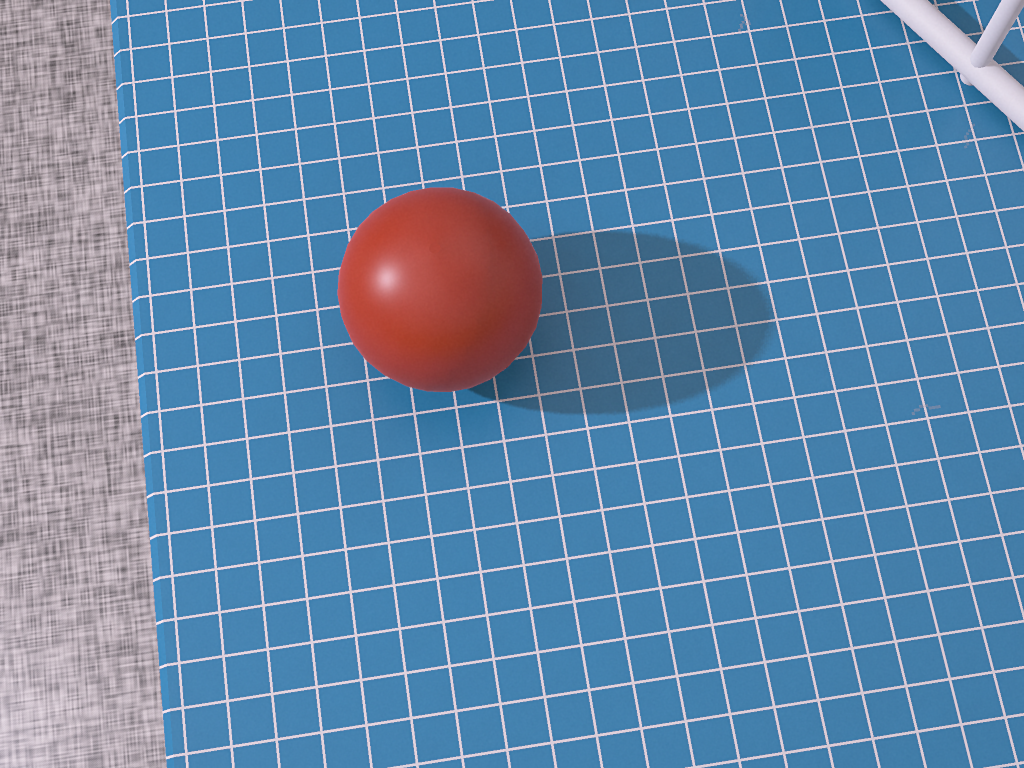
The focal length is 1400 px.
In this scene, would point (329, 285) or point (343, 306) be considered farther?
point (329, 285)

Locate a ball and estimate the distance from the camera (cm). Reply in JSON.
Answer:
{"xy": [440, 289], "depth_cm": 27.2}

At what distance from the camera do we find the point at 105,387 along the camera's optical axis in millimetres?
1213

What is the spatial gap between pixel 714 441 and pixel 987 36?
0.11 m

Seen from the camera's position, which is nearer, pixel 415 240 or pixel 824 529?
pixel 415 240

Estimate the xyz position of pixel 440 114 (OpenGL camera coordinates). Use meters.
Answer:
(-0.017, 0.064, -0.331)

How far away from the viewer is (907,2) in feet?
1.08

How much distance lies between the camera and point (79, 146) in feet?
4.22

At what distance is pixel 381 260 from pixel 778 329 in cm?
9.4

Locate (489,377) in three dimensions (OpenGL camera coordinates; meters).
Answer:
(-0.005, 0.001, -0.290)

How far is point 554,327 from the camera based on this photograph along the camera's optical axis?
1.029 feet

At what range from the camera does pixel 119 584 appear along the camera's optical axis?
1.16 m

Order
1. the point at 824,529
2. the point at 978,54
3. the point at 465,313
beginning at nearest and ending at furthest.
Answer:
the point at 465,313
the point at 824,529
the point at 978,54

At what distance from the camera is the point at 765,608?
29.3cm

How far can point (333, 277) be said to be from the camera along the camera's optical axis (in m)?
0.32

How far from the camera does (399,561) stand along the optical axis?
0.30m

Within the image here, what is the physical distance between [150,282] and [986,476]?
190 mm
